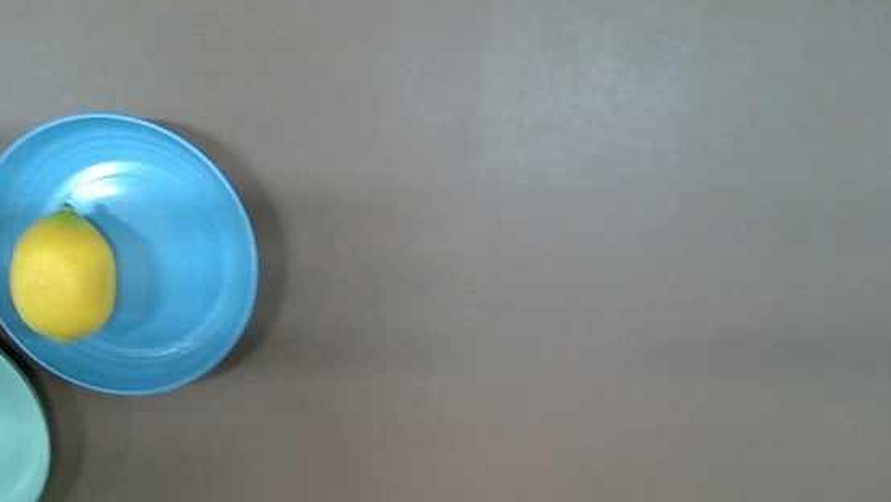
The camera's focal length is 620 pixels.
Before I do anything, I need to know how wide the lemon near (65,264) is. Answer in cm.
7.0 centimetres
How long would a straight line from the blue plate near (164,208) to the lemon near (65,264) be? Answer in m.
0.077 metres
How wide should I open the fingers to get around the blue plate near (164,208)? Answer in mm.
195 millimetres
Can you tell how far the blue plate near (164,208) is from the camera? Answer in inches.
17.1 inches
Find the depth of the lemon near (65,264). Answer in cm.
39.5 centimetres
